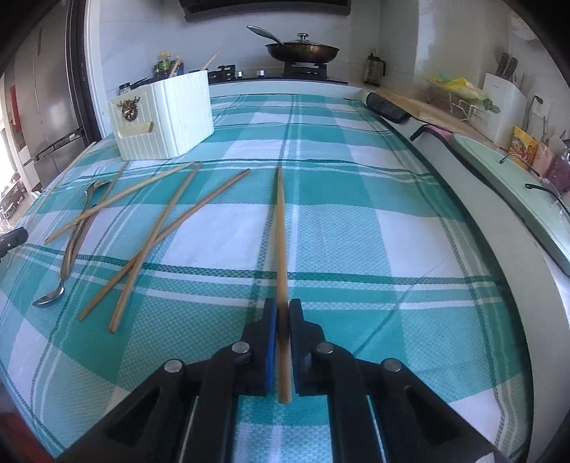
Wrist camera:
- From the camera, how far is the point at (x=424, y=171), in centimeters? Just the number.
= 25.3
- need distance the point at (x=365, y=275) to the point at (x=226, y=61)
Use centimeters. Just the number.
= 138.0
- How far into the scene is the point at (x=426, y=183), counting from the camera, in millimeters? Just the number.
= 233
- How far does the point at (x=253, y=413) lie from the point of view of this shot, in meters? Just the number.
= 0.088
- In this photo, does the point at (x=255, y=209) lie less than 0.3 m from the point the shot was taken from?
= yes
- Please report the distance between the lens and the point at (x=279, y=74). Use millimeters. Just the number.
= 739
